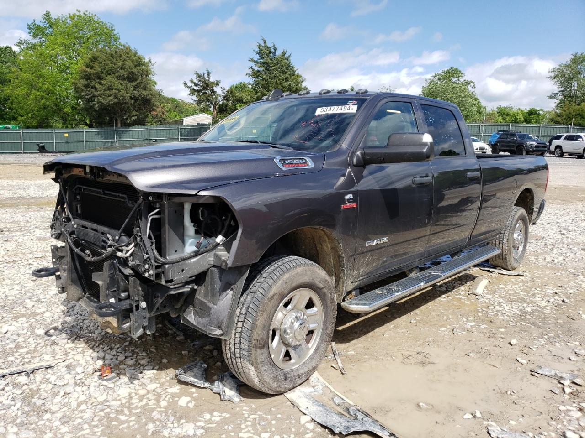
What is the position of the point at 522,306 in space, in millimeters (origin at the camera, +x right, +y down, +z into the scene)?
(2425, 929, 4863)

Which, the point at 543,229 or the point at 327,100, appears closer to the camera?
the point at 327,100

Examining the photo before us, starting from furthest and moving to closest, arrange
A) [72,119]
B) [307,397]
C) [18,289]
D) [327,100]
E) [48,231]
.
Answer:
[72,119] → [48,231] → [18,289] → [327,100] → [307,397]

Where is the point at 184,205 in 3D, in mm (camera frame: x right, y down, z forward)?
(-614, -77, 2615)

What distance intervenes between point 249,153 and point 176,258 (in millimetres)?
945

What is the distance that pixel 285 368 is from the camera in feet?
9.93

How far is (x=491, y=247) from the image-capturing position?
18.0ft

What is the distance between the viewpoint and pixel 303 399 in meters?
3.01

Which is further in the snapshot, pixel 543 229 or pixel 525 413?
pixel 543 229

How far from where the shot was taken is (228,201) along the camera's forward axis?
2.56m

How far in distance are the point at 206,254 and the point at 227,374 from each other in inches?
41.3

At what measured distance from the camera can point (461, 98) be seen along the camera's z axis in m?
59.1

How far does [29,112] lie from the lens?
4931 cm

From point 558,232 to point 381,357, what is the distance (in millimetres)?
6373

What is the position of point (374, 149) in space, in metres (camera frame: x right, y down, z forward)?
(0.59, -0.50, 3.35)

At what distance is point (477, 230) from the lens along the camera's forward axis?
5070 mm

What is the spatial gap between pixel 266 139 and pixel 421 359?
216cm

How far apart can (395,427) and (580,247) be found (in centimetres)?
607

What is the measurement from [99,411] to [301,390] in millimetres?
1287

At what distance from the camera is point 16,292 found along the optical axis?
4742 millimetres

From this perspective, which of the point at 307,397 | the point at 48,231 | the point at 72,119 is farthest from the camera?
the point at 72,119

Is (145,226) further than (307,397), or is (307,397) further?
(307,397)

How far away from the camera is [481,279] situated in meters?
5.76
